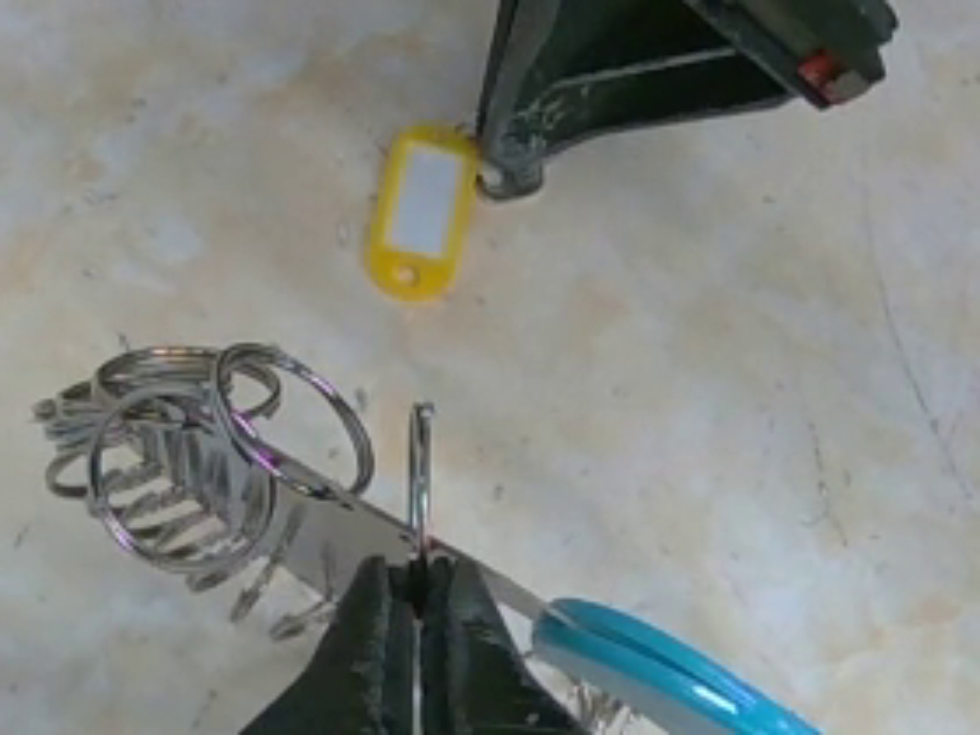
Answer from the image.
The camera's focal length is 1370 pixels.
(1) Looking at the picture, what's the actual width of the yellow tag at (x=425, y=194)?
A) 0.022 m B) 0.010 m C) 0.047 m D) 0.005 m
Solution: A) 0.022 m
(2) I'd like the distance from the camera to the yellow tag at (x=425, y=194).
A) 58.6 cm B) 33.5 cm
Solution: B) 33.5 cm
